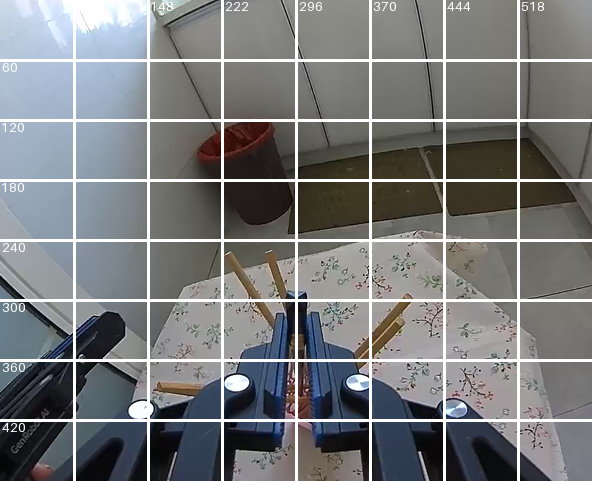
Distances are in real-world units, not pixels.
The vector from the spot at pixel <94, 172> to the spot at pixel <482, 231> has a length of 40 inches.
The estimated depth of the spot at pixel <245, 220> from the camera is 44 inches.
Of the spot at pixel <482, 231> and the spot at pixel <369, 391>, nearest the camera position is the spot at pixel <369, 391>.
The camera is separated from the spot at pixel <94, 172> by 23 inches.
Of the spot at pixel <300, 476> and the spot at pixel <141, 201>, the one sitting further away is the spot at pixel <141, 201>.
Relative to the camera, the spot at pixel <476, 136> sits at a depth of 40 inches.
